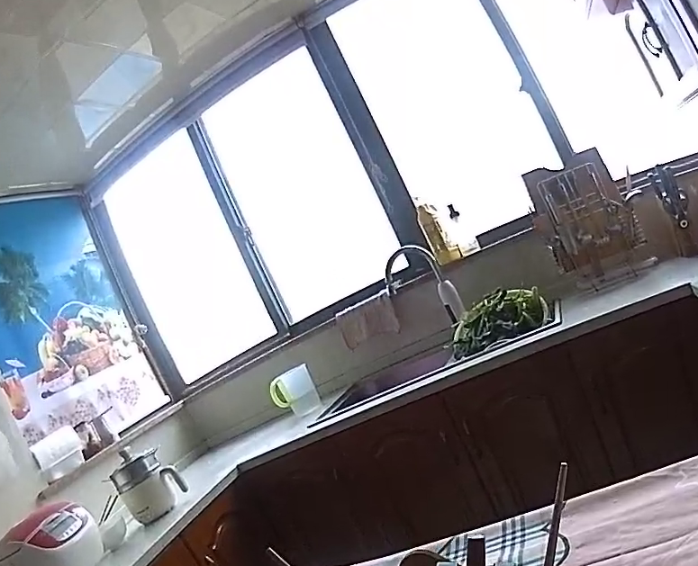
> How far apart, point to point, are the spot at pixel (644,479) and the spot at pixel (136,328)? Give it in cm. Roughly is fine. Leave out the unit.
245
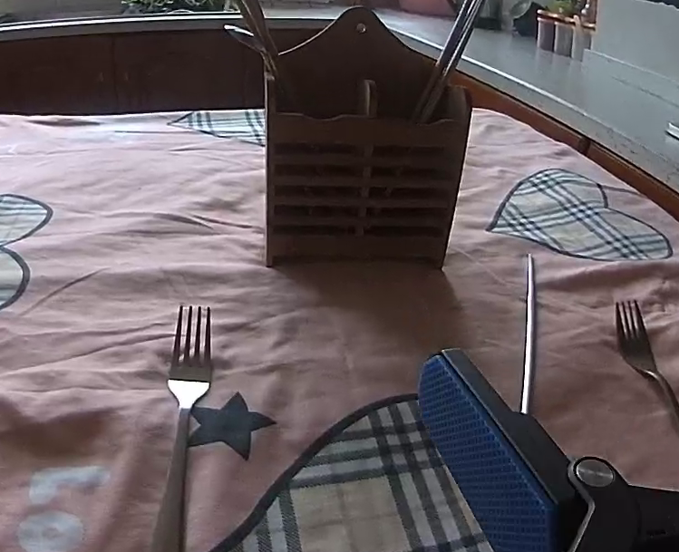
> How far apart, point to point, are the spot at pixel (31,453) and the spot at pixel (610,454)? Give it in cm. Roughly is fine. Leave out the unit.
30
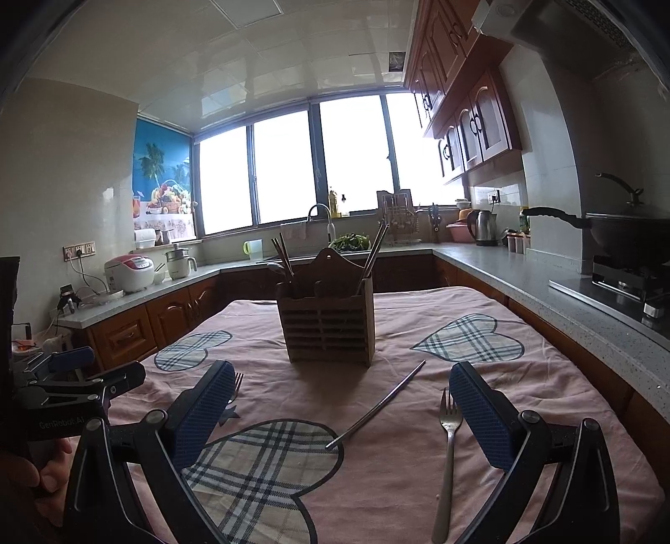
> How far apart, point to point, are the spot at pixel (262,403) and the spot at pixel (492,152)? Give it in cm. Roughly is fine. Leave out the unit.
129
